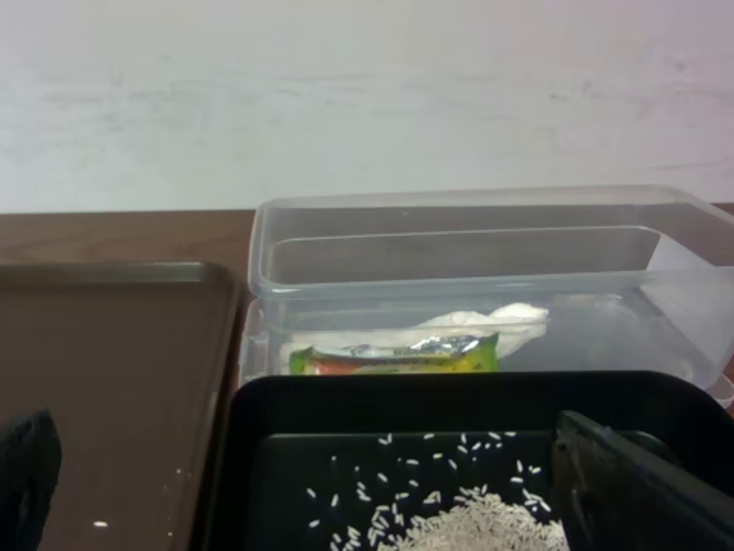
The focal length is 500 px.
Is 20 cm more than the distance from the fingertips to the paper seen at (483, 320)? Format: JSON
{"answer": false}
